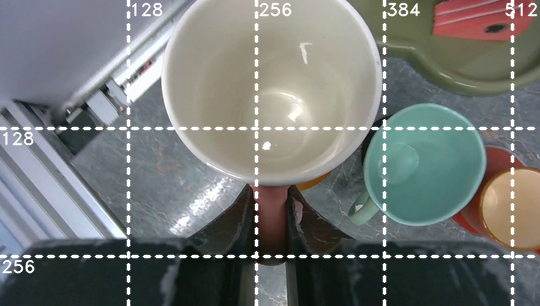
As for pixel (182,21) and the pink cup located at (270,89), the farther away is the pink cup located at (270,89).
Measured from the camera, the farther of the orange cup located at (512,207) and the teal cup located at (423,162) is the teal cup.
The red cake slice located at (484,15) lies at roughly 9.4 inches from the camera.
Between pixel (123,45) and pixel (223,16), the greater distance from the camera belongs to pixel (123,45).
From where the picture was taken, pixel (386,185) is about 10.3 inches away.
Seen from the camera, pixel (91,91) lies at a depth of 12.0 inches.
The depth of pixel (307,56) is 5.0 inches.
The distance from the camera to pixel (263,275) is 10.7 inches.
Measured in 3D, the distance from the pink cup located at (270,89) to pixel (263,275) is 7.8 inches.
